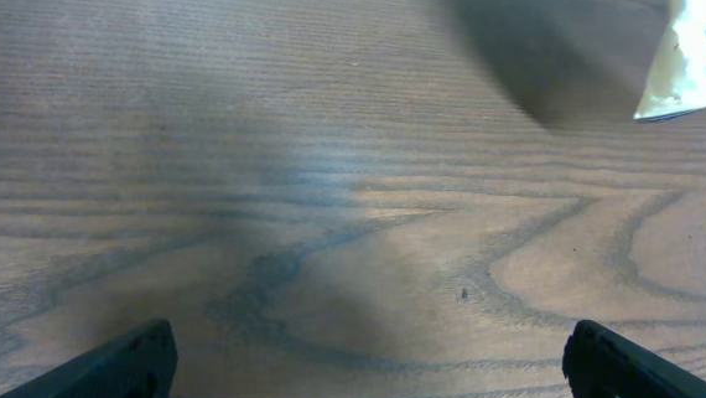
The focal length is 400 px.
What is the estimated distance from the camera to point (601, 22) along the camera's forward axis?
32.1 centimetres

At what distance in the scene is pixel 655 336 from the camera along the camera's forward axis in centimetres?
20.8

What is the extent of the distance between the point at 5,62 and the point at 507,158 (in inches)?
9.90

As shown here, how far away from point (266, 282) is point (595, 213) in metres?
0.193

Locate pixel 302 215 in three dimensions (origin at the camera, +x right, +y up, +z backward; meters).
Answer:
(-0.023, -0.007, -0.186)

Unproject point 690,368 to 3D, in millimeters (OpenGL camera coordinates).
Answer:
(180, -90, -205)

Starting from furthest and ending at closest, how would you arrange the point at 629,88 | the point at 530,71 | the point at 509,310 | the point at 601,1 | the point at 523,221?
1. the point at 601,1
2. the point at 629,88
3. the point at 530,71
4. the point at 523,221
5. the point at 509,310

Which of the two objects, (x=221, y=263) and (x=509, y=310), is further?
(x=509, y=310)

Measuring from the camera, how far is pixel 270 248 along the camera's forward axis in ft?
0.578

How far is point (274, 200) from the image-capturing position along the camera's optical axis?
18.6 centimetres

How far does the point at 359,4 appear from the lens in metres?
0.255

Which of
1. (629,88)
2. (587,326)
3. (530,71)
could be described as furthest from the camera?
(629,88)

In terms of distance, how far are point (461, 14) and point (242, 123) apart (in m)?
0.178

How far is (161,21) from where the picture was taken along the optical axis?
211 millimetres

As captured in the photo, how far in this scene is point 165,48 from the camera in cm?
20.4

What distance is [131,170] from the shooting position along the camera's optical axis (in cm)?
17.5

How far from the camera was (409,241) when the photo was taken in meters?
0.195

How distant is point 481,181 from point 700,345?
0.151 m

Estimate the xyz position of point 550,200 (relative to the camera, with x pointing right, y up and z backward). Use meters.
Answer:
(0.115, -0.001, -0.229)

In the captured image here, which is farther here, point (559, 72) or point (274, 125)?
point (559, 72)

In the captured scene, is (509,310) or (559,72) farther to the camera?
(559,72)

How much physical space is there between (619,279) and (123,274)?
0.246 metres

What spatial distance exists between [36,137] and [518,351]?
232mm
